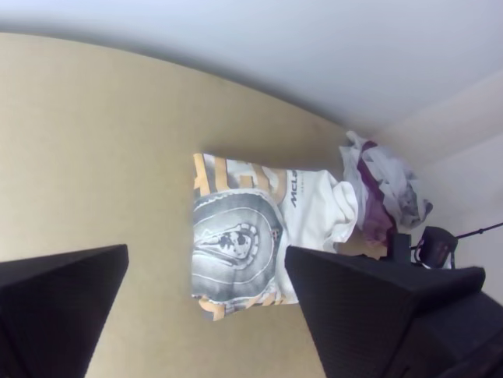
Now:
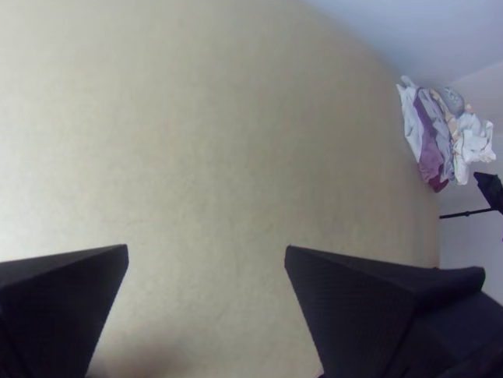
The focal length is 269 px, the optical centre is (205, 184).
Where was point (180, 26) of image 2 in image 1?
[65, 173]
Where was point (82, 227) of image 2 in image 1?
hidden
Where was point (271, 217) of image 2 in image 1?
[167, 352]
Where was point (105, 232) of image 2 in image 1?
hidden
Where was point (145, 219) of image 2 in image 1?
hidden
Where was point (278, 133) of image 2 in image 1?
[172, 274]
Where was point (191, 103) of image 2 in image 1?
hidden
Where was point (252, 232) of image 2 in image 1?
[149, 367]
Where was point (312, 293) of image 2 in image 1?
on the gripper
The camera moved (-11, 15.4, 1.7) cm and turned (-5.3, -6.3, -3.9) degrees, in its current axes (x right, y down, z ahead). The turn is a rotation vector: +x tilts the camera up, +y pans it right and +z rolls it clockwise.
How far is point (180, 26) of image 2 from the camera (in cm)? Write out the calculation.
Same point in image 1: (65, 173)
Lens distortion: too large to triangulate
Depth ≈ 31.1 cm
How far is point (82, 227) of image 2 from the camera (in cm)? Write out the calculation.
Same point in image 1: hidden, so can't triangulate
Depth ≈ 22.5 cm
